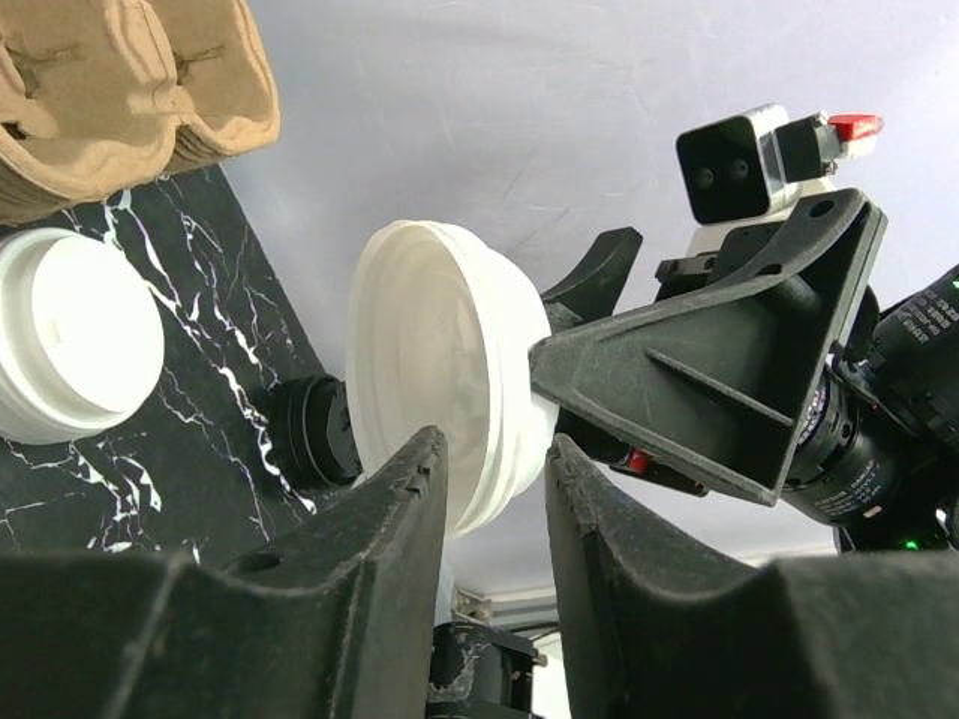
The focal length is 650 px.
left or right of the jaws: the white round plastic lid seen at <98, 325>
left
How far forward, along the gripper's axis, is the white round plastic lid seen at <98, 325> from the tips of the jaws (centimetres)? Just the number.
10.5
